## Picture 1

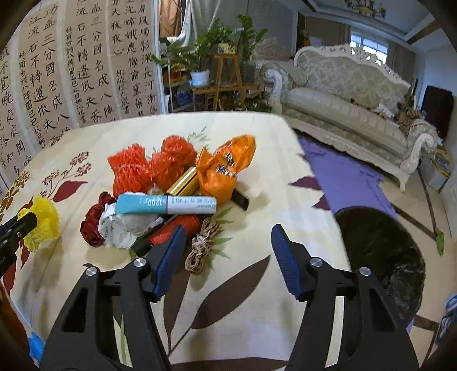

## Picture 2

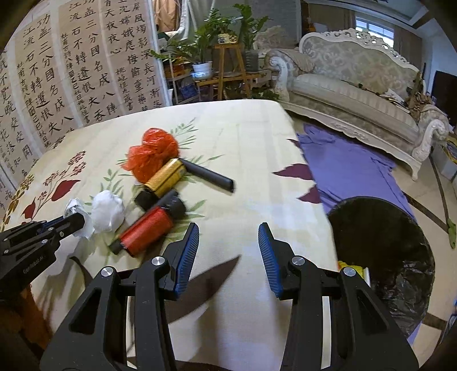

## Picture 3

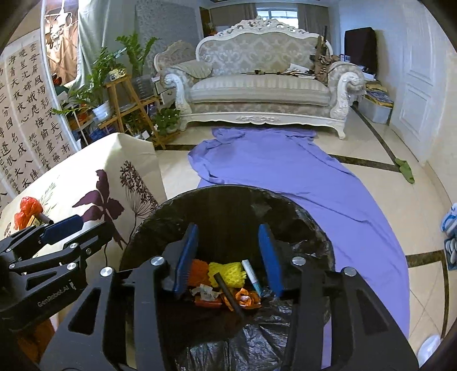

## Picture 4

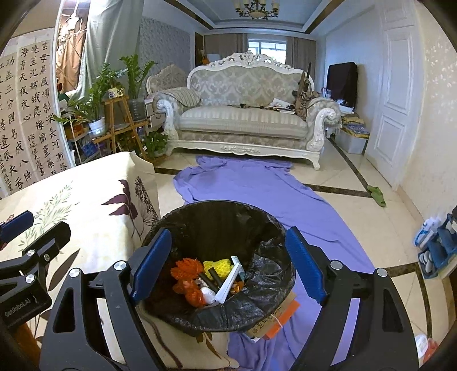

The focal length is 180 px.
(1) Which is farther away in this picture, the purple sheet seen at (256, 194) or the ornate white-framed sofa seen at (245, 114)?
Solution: ornate white-framed sofa
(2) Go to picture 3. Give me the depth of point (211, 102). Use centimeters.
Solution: 149.6
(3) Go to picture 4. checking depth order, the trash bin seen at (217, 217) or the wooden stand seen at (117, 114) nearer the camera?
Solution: trash bin
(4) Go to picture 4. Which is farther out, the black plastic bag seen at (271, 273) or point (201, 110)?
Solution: point (201, 110)
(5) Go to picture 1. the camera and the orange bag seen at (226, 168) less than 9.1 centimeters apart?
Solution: No
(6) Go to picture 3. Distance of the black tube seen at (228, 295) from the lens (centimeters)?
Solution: 25.1
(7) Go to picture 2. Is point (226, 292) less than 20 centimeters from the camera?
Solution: Yes
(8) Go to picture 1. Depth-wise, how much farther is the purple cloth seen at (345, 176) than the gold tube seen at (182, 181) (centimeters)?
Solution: 98.3
